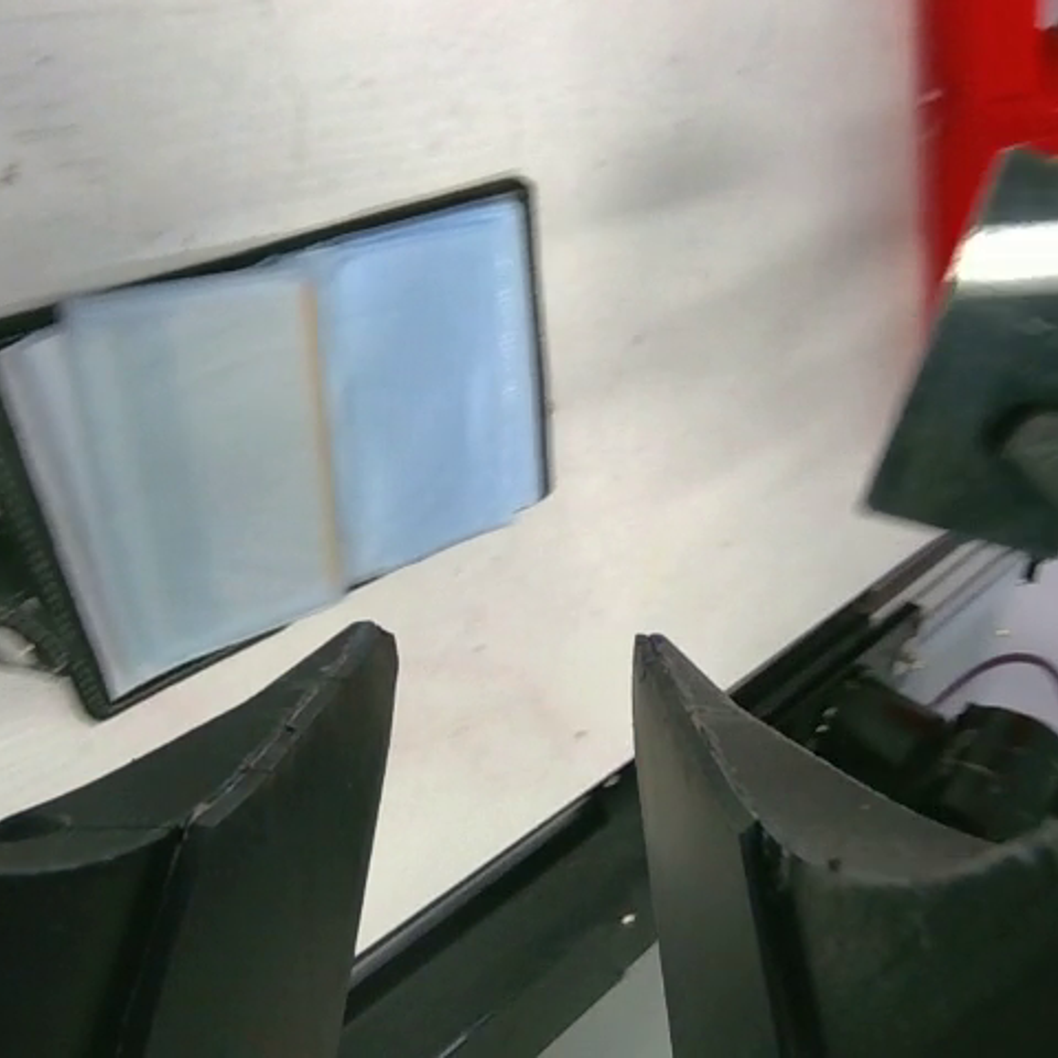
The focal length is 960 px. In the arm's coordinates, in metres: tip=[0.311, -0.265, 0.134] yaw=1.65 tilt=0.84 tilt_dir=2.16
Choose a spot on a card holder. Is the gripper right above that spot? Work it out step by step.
Card holder: pixel (256, 419)
Spot straight below the gripper: (179, 440)
Gap right in the picture ≈ 0.019 m
Gap up in the picture ≈ -0.001 m
Picture right, in the arm's axes = (cos(yaw), sin(yaw)) = (cos(1.65), sin(1.65)) = (-0.079, 0.997)
Picture up, in the arm's axes = (-sin(yaw), cos(yaw)) = (-0.997, -0.079)
Move = gap right × picture right + gap up × picture up = 0.019 × (-0.079, 0.997) + (-0.001) × (-0.997, -0.079) = (-0.001, 0.019) m
Target = tip + move = (0.311, -0.265) + (-0.001, 0.019) = (0.310, -0.246) m
Length of the move = √((-0.001)² + 0.019²) = 0.019 m
Lined up (within 0.02 m)? 0.019 < 0.02, so yes
